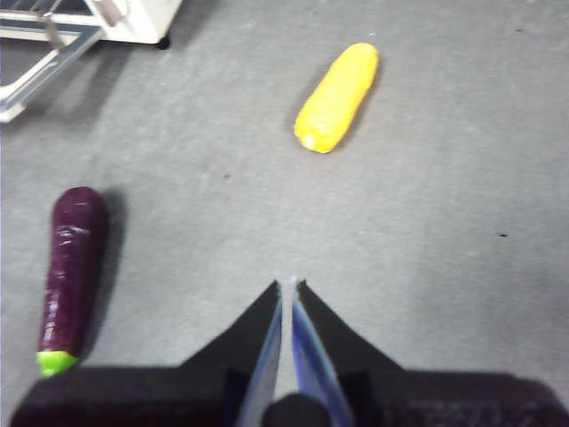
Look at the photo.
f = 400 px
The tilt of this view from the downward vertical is 27°.
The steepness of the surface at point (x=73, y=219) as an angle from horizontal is 19°.
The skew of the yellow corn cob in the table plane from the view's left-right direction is 59°.
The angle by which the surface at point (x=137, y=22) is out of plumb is 3°.
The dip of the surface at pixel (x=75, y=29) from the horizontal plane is 1°.
